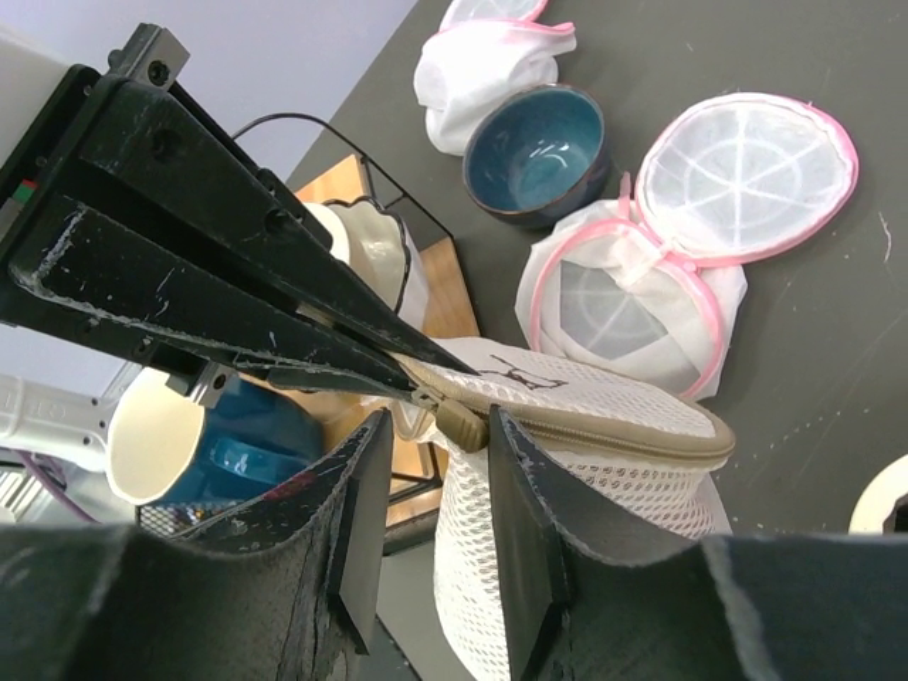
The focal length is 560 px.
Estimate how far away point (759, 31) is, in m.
0.51
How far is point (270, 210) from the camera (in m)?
0.14
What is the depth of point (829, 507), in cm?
36.9
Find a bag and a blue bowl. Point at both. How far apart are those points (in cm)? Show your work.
Bag: pixel (477, 63), depth ≈ 51.9 cm
Blue bowl: pixel (536, 156), depth ≈ 56.9 cm
Gap in the image plane ≈ 9.6 cm
Depth gap = 56.9 - 51.9 = 5.0 cm
Distance = √(gap in the image plane² + depth gap²) = √(9.6² + 5.0²) = 10.8 cm
